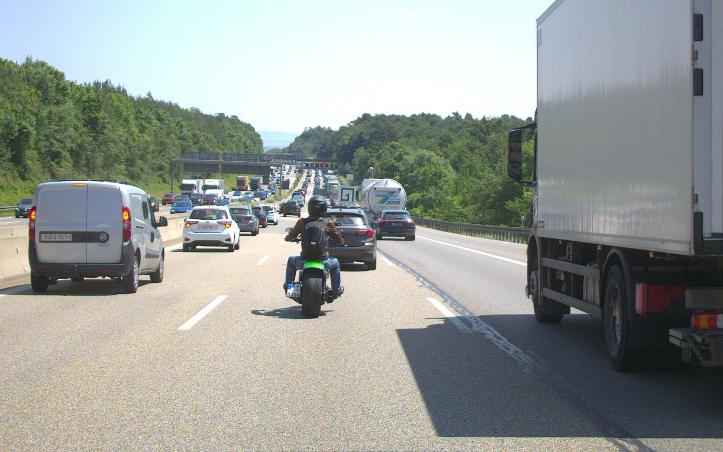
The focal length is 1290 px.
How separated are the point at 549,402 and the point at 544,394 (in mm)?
550

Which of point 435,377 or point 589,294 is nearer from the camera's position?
point 435,377

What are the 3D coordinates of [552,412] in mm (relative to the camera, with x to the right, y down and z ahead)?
(1460, 1432, 9755)

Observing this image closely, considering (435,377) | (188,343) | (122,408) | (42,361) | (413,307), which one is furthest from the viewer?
(413,307)

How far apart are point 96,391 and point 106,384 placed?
0.44 metres

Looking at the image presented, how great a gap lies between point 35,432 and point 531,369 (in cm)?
527

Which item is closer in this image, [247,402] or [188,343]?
[247,402]

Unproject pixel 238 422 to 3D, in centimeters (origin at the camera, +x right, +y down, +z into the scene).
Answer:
(-86, 142, 915)

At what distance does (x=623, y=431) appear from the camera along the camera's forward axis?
29.3 ft

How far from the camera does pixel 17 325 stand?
1607cm

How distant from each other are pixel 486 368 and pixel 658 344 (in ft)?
6.87

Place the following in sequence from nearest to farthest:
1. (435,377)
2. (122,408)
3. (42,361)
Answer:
(122,408) → (435,377) → (42,361)

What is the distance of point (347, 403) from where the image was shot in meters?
10.1

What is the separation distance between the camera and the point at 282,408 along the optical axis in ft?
32.4

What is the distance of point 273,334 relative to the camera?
599 inches

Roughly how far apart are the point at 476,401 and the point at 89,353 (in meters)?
4.65

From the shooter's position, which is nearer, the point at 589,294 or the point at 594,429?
the point at 594,429

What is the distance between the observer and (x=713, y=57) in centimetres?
881

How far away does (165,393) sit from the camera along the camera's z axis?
34.6 feet

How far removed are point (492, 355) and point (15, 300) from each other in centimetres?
939

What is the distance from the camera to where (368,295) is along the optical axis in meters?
22.5

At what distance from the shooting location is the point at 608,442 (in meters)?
8.47

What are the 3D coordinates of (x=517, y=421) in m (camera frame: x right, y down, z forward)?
(1.15, 1.43, 9.33)
